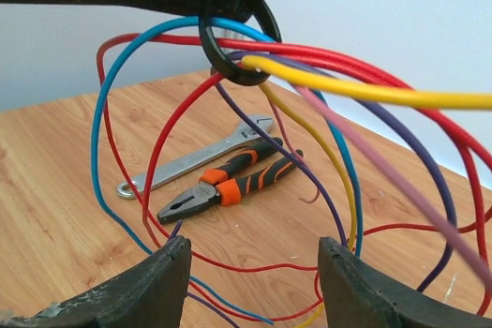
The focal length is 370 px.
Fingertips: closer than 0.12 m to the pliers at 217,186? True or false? false
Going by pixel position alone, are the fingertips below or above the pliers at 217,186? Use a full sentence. In the frame, the fingertips are below the pliers at 217,186.
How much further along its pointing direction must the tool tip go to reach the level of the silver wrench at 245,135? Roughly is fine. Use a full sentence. For the fingertips to be even with the silver wrench at 245,135, the arm must advance 0.29 m.
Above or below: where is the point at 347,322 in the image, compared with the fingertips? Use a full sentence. In the image, the point at 347,322 is below the fingertips.
